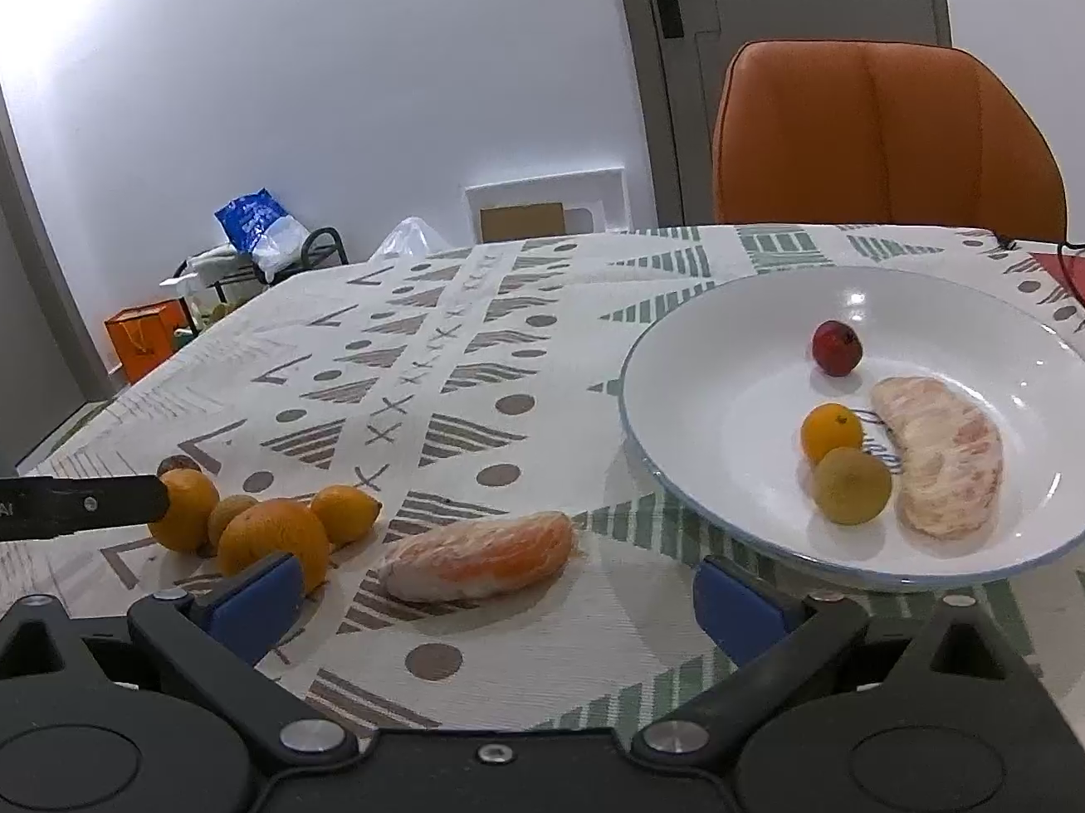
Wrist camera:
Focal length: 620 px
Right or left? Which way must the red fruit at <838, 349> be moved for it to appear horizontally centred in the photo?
left

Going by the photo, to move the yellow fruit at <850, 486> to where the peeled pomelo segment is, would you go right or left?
left

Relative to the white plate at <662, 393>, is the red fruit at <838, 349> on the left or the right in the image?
right

